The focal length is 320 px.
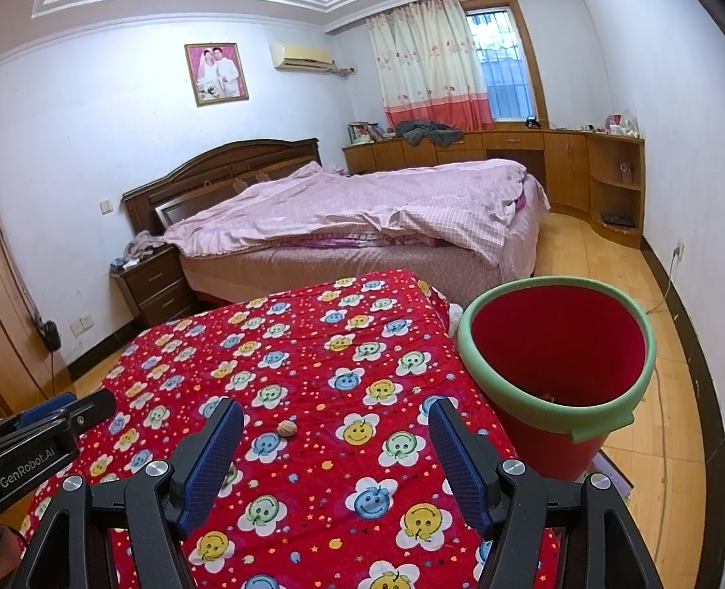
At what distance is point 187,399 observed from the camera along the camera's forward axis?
0.34m

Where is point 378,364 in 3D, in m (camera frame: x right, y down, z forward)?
(0.018, 0.077, 0.345)

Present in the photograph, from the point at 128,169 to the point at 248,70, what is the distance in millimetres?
1538

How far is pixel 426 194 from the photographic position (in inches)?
54.90

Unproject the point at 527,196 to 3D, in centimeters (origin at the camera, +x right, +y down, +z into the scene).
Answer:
(85.8, -51.5, 144.9)

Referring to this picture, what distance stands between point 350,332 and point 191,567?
12.89 inches

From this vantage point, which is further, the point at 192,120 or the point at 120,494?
the point at 192,120

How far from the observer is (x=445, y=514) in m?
0.18

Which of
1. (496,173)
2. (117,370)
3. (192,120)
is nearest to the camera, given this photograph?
(117,370)

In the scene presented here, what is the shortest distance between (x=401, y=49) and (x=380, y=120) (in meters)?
1.00

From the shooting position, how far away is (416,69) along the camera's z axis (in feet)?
9.59

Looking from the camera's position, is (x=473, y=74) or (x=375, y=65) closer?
(x=473, y=74)

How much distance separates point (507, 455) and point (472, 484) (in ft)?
0.58

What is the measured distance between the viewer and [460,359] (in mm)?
326

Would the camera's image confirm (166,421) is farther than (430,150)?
No

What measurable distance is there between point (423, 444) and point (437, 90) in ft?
12.14

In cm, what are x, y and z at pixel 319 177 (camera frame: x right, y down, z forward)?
(-37.2, -104.4, 270.4)

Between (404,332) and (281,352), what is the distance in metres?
0.16

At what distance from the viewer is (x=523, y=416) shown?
247 millimetres

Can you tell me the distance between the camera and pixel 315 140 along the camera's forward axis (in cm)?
314.4

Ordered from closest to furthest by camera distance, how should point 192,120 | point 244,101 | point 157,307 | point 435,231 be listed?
point 435,231
point 157,307
point 192,120
point 244,101

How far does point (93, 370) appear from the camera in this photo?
61.73 inches

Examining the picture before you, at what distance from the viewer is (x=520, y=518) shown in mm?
53
